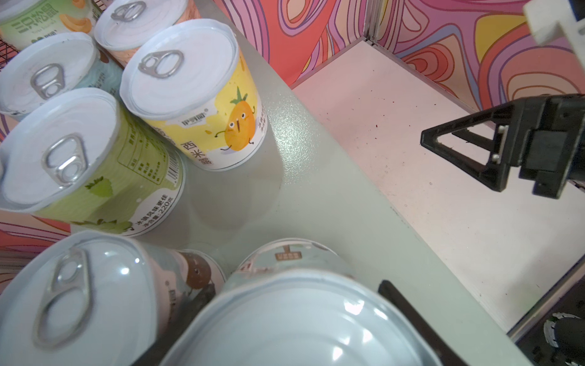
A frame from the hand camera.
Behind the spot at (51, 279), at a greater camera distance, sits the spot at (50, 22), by 73 mm.
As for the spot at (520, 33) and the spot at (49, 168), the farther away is the spot at (520, 33).
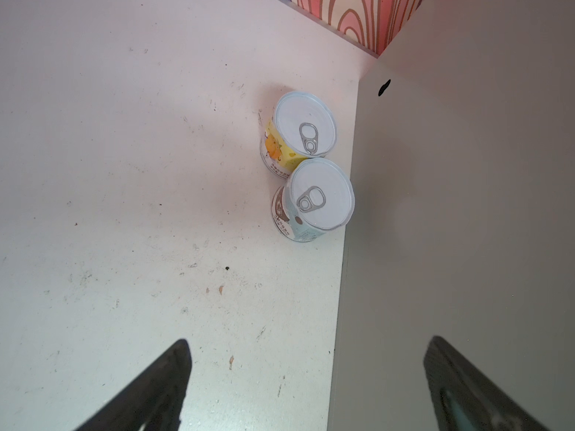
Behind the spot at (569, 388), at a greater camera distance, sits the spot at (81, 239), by 126 mm.
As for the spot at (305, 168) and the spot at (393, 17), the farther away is the spot at (393, 17).
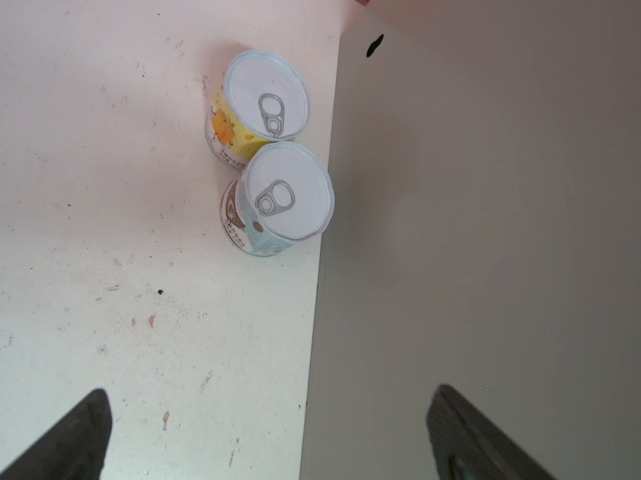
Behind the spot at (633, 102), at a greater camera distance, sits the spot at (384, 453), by 61 mm.
